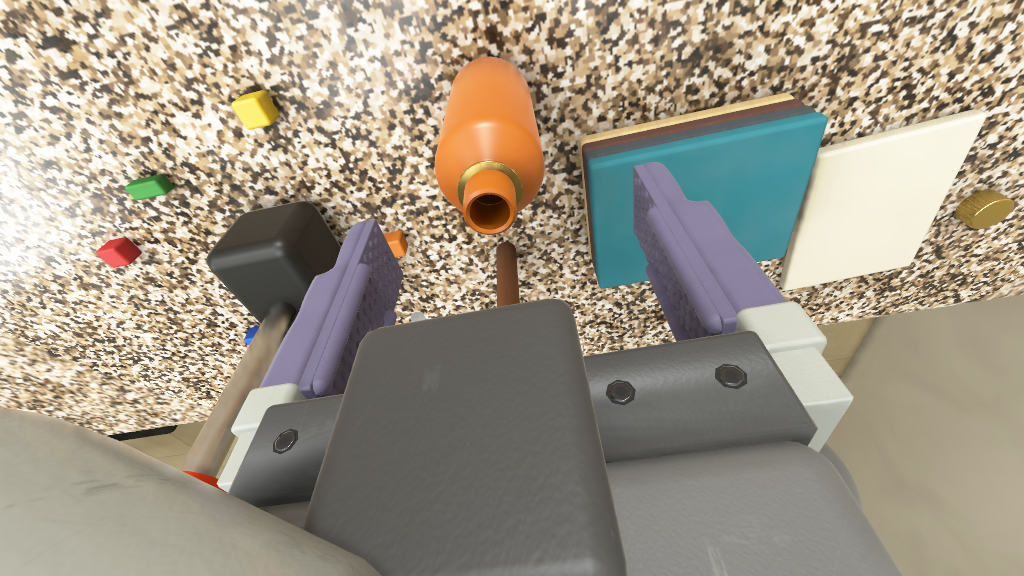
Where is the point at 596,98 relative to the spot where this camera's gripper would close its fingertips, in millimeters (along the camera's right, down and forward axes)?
(53, -92, 93)

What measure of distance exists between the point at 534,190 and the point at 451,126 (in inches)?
1.71

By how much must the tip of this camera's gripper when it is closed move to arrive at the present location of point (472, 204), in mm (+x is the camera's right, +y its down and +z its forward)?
(-14, -9, 6)

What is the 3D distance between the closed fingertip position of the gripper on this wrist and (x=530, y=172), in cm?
2.9

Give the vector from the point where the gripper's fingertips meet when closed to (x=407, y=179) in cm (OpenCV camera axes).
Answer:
(-7.1, -5.0, 12.4)

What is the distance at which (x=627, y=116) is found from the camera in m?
0.257

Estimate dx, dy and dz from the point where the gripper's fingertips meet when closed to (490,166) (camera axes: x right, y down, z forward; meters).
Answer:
(-0.007, -0.022, -0.001)

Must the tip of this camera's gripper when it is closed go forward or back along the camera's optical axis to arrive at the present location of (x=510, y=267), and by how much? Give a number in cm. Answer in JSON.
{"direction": "forward", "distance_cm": 14.0}

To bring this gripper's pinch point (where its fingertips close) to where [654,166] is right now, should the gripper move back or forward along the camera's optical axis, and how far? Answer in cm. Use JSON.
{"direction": "back", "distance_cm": 1.9}

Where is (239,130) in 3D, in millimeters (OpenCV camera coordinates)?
(-170, -99, 254)

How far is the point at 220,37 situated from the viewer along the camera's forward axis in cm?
22.0

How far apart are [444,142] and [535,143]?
37 millimetres

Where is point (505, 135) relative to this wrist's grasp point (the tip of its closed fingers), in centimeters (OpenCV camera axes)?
(-0.1, -3.6, 0.4)

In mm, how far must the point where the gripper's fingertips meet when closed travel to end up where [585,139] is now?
132

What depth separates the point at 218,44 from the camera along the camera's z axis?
0.730ft

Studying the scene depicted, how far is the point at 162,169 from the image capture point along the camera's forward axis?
0.883 ft

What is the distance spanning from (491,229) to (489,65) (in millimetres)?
111

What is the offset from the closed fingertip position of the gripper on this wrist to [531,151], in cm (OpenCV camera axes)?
(1.0, -3.1, 1.0)

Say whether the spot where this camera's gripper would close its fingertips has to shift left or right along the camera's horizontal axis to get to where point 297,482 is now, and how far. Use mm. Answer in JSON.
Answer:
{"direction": "left", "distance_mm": 34}

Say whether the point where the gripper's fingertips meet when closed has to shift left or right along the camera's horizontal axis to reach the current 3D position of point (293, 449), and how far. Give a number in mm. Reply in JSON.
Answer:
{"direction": "left", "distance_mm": 38}
